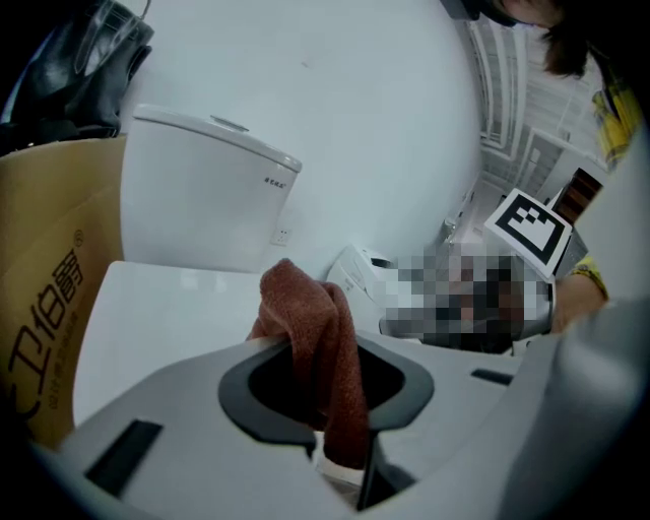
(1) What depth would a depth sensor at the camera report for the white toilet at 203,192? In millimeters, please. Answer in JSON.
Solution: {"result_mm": 228}
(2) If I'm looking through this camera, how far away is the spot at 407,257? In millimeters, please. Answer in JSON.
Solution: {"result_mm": 1634}
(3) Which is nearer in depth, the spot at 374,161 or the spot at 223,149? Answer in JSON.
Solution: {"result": "spot at 223,149"}
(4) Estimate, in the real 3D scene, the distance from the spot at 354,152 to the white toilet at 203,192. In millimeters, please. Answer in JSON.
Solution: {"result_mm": 594}
